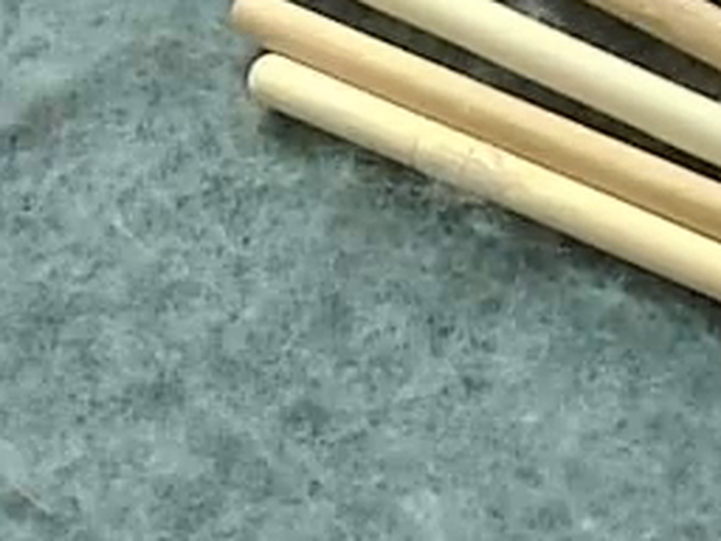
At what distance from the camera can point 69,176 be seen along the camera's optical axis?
5.90 inches

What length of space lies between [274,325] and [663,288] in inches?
1.69

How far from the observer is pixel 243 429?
0.462 feet

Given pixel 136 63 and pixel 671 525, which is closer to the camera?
pixel 671 525

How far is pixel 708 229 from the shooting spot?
0.434ft

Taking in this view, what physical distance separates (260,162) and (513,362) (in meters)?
0.04

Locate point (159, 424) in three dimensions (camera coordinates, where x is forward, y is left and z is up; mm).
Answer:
(143, 22, -17)

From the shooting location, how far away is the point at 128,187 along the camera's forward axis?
0.15 meters

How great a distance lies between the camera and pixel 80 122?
0.494 ft

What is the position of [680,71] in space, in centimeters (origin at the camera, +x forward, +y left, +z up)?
(13.9, -3.5, 2.2)

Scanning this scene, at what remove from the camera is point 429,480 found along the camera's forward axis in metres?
0.14

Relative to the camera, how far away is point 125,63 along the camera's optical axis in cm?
15.1

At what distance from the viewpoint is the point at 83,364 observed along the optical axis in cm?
14.5

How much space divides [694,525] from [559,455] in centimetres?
1.6

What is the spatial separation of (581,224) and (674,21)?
24mm

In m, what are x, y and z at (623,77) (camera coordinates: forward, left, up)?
(0.135, -0.028, 0.020)

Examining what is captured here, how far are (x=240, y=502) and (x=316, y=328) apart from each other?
2.1 centimetres

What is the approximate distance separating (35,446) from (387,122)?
0.05m

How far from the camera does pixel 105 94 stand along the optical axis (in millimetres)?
151
